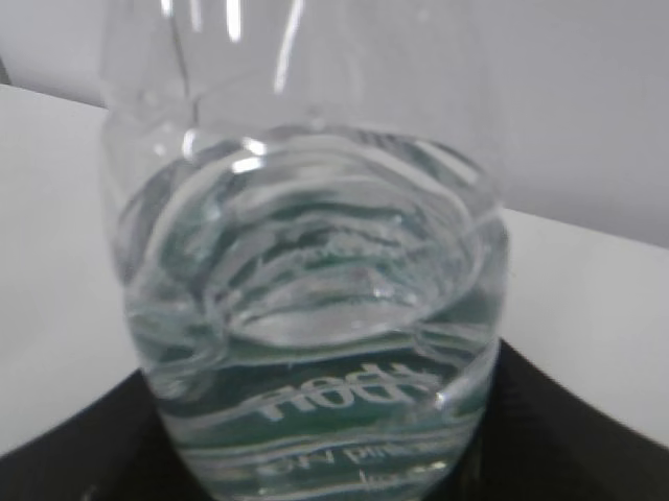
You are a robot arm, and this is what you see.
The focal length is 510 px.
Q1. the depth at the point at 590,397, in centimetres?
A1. About 18.7 cm from the camera.

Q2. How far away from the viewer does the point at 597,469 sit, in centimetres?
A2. Maybe 6.2 cm.

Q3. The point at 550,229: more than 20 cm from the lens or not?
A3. Yes

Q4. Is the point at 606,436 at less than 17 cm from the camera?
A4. Yes

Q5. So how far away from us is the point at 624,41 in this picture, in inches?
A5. The depth is 9.4 in.

